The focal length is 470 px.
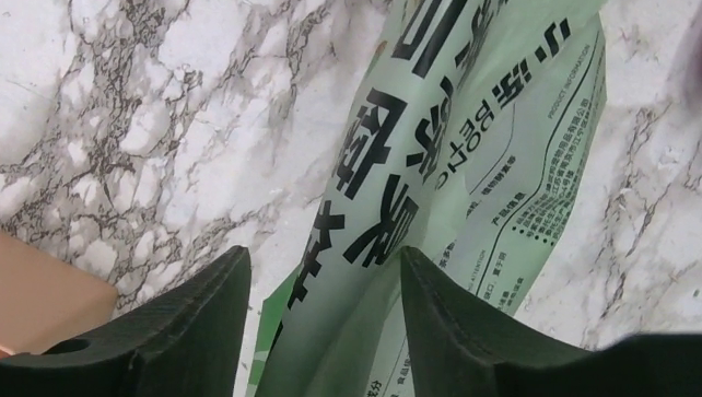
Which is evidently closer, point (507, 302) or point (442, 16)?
point (442, 16)

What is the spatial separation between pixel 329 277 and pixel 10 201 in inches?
11.19

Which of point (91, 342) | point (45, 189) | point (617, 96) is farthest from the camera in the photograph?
point (45, 189)

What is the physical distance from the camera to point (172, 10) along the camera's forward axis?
275 mm

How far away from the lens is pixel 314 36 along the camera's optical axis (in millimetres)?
272

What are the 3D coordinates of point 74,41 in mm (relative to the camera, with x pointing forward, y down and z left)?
(282, -95, 167)

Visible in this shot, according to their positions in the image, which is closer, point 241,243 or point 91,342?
point 91,342

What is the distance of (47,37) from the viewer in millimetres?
283

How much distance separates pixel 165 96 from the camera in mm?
284

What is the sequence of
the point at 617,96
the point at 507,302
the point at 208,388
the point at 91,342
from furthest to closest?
the point at 617,96 → the point at 507,302 → the point at 208,388 → the point at 91,342

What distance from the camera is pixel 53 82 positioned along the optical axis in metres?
0.288

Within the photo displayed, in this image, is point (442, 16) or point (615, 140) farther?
point (615, 140)

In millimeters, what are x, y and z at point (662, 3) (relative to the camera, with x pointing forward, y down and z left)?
(256, -106, -169)

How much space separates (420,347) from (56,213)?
28.3cm

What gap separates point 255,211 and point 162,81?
0.315 feet

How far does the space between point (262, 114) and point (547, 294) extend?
0.203 meters

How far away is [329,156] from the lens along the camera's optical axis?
0.283 m

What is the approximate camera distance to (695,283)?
28.0 cm

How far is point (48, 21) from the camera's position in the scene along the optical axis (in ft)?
0.924

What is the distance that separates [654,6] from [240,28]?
0.231 m

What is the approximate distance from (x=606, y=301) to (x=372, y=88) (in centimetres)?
24.4

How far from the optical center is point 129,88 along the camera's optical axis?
0.285m

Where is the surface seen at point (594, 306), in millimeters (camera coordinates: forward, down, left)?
(287, 66, -148)
